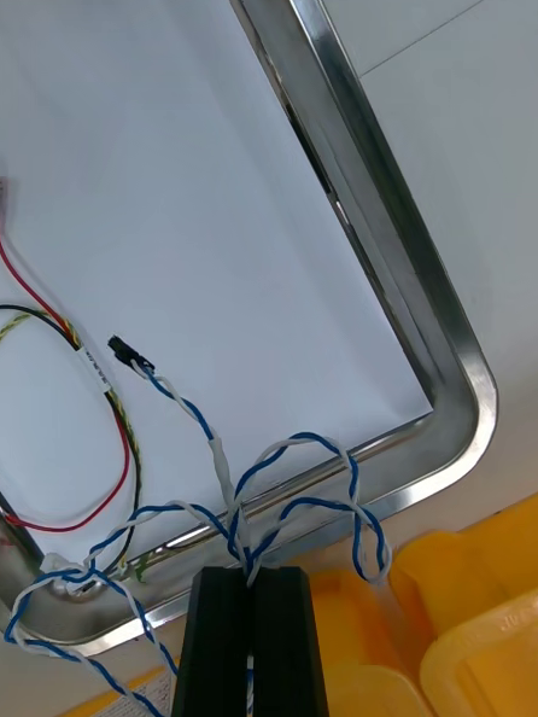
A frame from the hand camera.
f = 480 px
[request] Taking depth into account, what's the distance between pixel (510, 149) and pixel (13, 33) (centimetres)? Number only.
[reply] 21.8
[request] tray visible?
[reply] Yes
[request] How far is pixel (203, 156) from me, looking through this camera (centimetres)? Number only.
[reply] 20.3
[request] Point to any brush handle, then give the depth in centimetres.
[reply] Not in this picture
